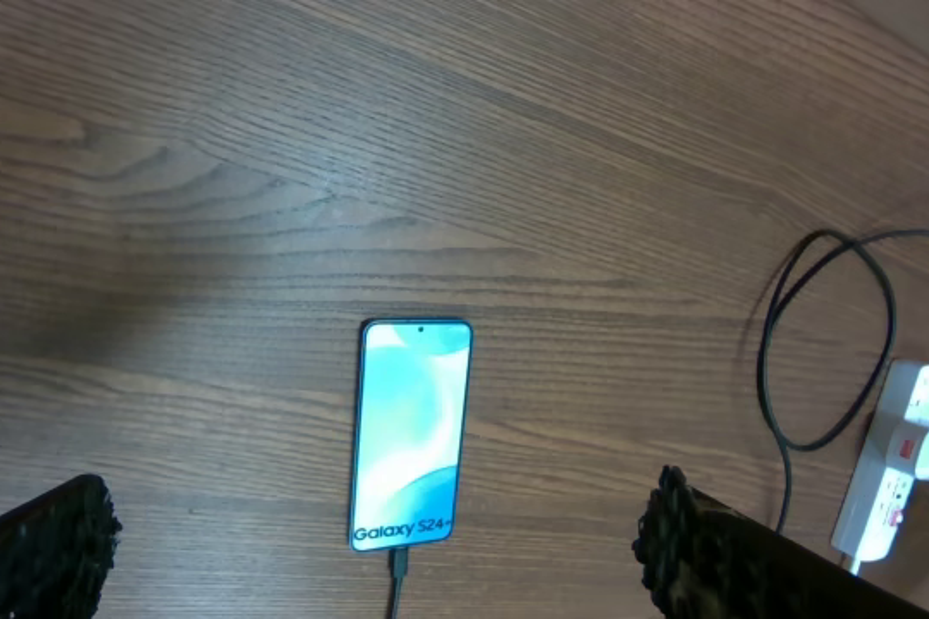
end effector to the phone @ (415, 349) axial (mm) ... 239
the phone @ (415, 349) left/right of gripper ... right
